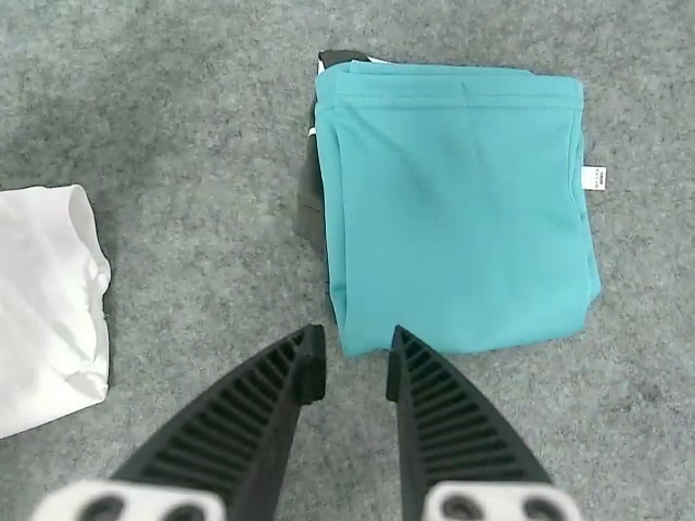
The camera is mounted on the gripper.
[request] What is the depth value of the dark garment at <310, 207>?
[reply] 295 millimeters.
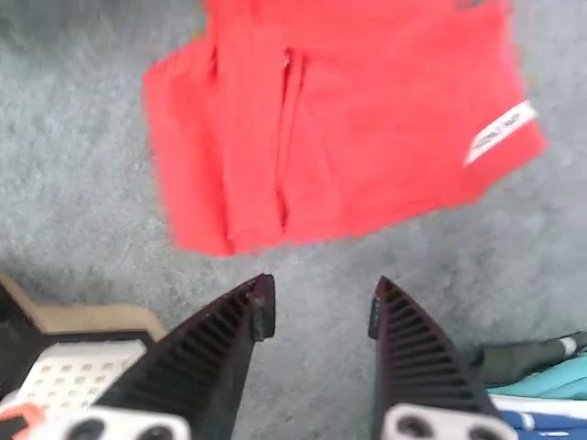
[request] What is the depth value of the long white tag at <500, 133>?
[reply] 220 millimeters.
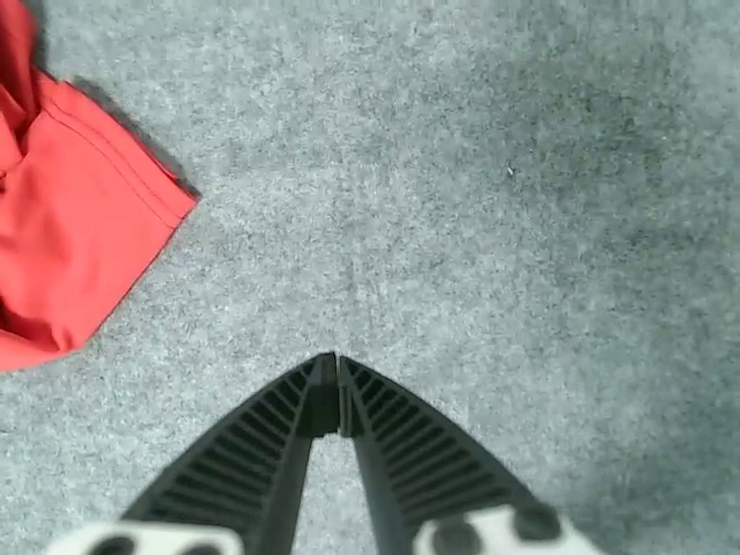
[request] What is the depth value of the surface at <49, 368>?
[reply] 293 millimeters.
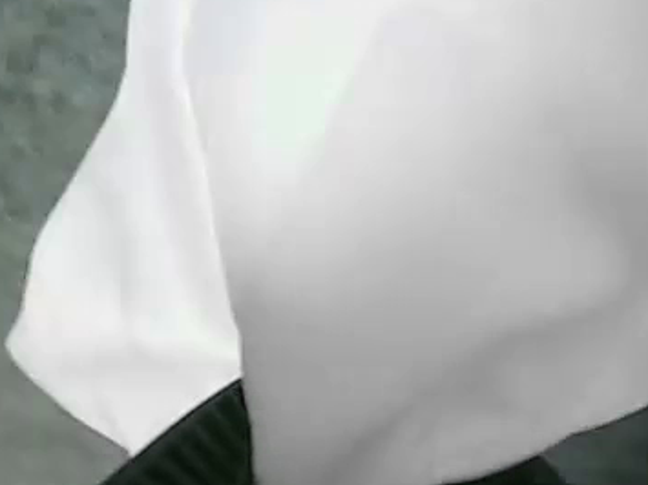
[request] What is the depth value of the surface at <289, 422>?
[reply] 119 millimeters.
